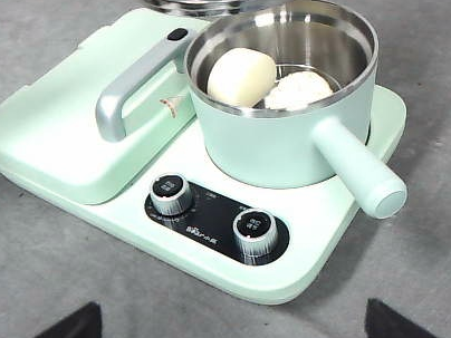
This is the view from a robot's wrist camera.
Question: From fingertips to the mint-green griddle cover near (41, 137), what's the distance?
Answer: 0.393 m

